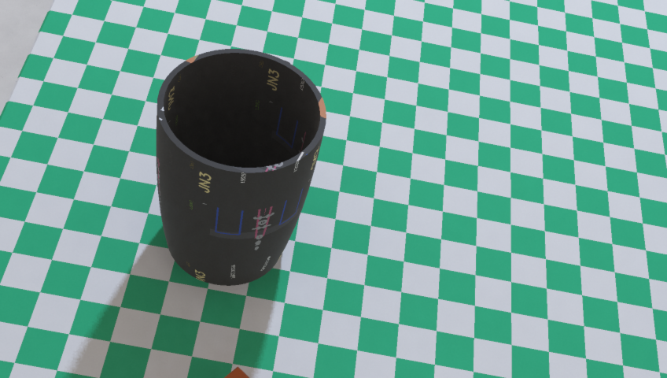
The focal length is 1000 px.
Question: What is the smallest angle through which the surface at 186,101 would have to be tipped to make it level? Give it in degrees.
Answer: 89

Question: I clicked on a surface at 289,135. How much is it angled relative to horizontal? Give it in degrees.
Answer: 87

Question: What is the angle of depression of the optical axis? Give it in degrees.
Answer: 50

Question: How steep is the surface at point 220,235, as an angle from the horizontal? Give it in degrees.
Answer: 86

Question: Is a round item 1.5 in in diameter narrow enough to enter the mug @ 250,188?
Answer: yes

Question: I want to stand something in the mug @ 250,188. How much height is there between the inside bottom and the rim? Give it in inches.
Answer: 4.2

